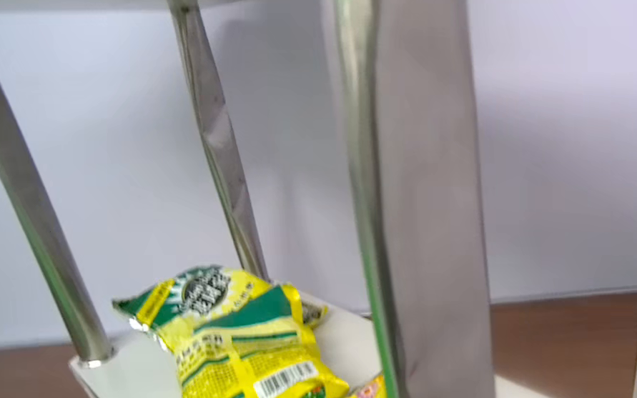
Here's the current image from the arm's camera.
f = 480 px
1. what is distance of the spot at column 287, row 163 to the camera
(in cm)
59.4 centimetres.
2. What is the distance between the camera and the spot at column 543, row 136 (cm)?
The depth is 50.1 centimetres.
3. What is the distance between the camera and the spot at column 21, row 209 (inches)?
The camera is 18.5 inches from the spot at column 21, row 209.
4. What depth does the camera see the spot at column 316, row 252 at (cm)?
Approximately 61.2 centimetres.
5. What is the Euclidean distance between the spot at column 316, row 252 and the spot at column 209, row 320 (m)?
They're about 0.211 metres apart.
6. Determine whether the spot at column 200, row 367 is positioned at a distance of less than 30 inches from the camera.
Yes
